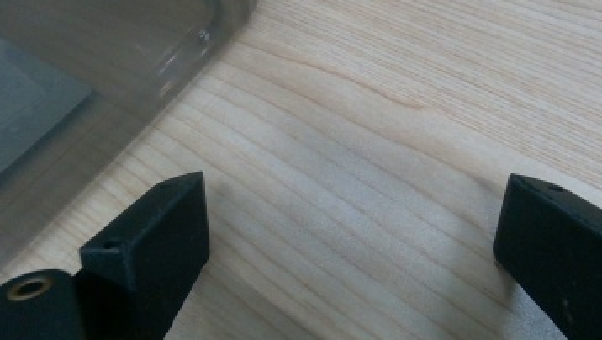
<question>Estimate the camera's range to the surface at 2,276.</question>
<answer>10.0 centimetres.</answer>
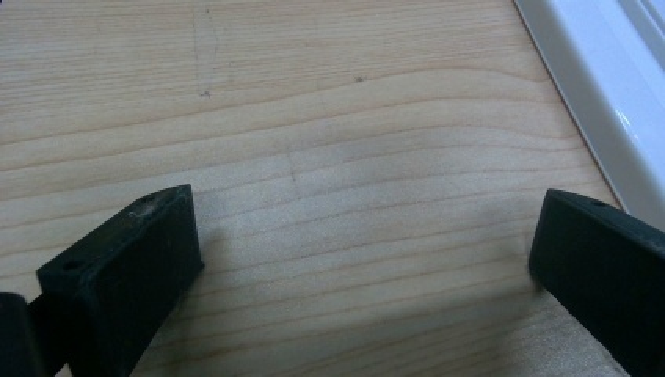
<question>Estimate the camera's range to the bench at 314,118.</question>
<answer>11.6 centimetres.</answer>
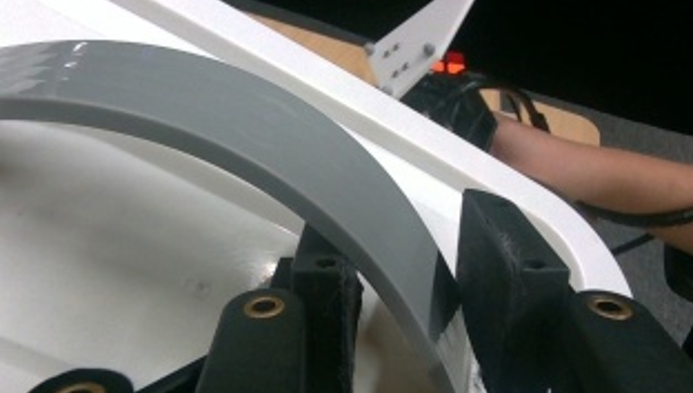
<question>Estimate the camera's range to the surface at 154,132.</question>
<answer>7.1 centimetres.</answer>
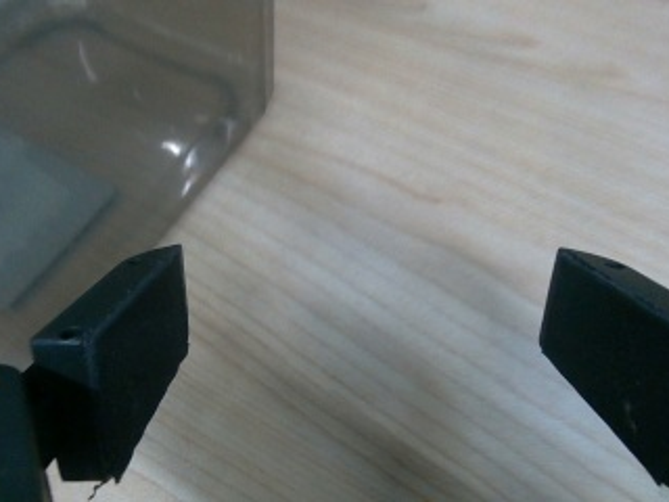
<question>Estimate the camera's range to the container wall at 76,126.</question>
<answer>16.9 centimetres.</answer>
